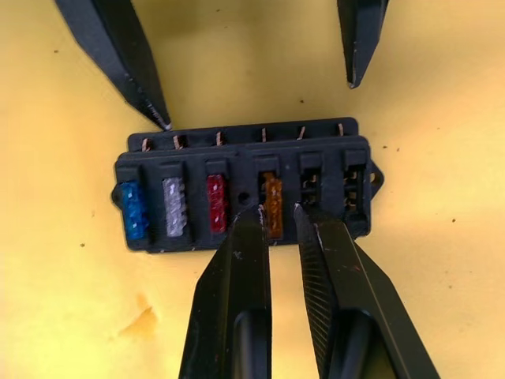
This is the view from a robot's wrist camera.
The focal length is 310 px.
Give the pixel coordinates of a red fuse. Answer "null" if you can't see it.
<217, 202>
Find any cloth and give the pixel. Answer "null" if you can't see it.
null
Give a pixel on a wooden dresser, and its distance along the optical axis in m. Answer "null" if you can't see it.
null
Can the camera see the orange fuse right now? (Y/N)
Y
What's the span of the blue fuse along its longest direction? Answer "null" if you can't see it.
0.021 m
